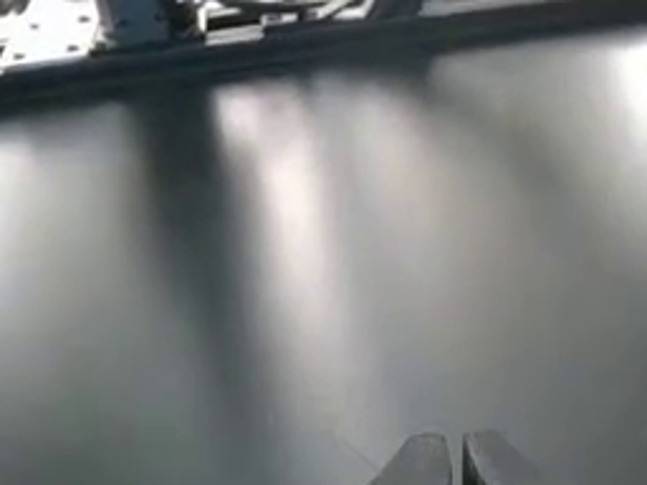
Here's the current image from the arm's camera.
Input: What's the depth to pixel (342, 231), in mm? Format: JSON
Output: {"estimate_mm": 324}
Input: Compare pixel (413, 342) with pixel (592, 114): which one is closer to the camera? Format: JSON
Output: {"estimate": "pixel (413, 342)"}
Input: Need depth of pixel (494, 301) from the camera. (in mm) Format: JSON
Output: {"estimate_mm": 274}
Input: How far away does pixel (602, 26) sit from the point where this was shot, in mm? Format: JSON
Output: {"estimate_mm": 481}
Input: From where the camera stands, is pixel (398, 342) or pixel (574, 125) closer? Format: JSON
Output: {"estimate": "pixel (398, 342)"}
